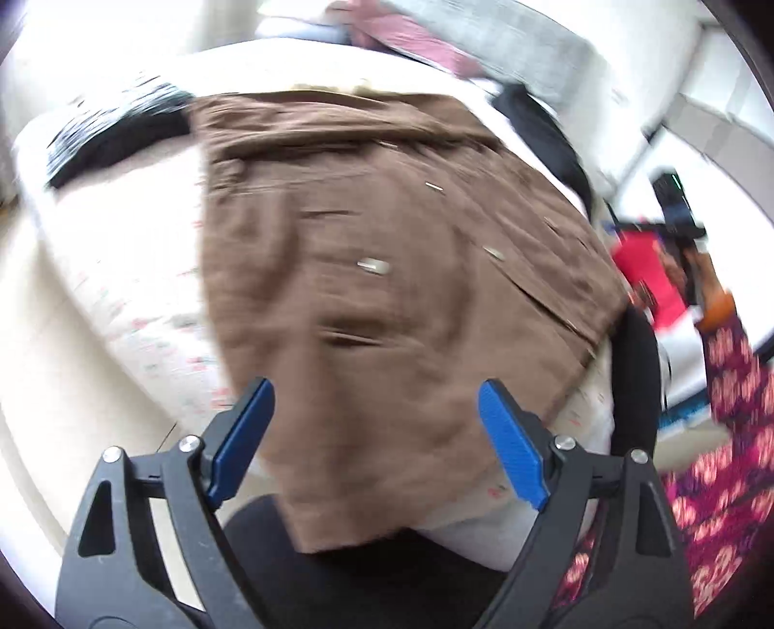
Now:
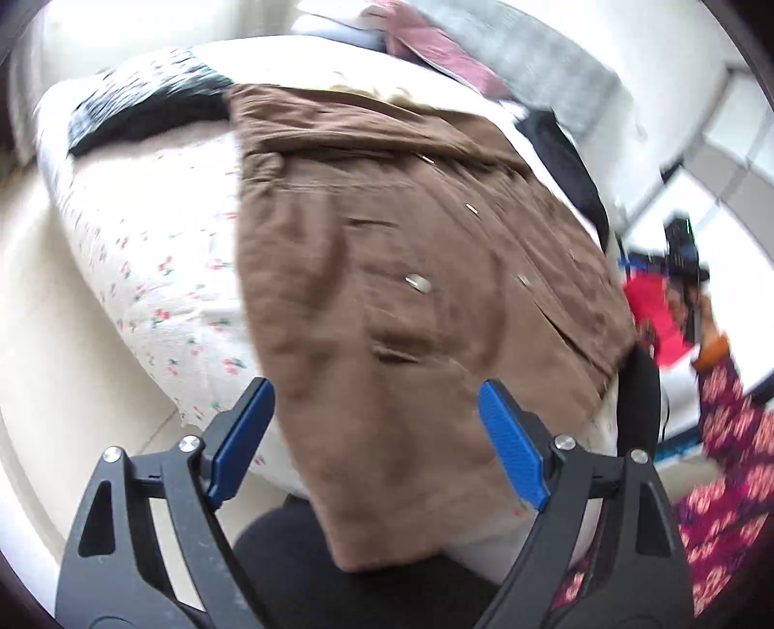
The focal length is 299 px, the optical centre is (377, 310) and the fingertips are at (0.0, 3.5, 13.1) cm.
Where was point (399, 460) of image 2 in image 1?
[348, 442]
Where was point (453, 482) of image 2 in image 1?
[409, 463]
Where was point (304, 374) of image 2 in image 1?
[254, 363]
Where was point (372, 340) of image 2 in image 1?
[322, 326]
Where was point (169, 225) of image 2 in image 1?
[141, 241]
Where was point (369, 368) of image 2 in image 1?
[316, 353]
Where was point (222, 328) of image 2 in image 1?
[188, 330]
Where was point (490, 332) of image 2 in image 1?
[453, 307]
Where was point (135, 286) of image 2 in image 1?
[113, 302]
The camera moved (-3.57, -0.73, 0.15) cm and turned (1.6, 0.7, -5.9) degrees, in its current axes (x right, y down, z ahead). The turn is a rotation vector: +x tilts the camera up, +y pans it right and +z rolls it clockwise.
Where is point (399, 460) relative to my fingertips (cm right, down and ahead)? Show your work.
In image 1: (348, 442)
Lens distortion: too large to triangulate
Depth ≈ 15.6 cm
Right of the camera ≈ 1.3 cm
Down from the camera ≈ 8.6 cm
From the fingertips = (right, down, depth) - fingertips = (1.3, 8.6, 15.6) - (0.0, 3.5, 13.1) = (1.3, 5.1, 2.5) cm
Between the fingers? no
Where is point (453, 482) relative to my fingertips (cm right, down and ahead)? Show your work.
In image 1: (409, 463)
Lens distortion: too large to triangulate
Depth ≈ 15.6 cm
Right of the camera ≈ 4.7 cm
Down from the camera ≈ 10.5 cm
From the fingertips = (right, down, depth) - fingertips = (4.7, 10.5, 15.6) - (0.0, 3.5, 13.1) = (4.7, 7.0, 2.5) cm
Between the fingers? no
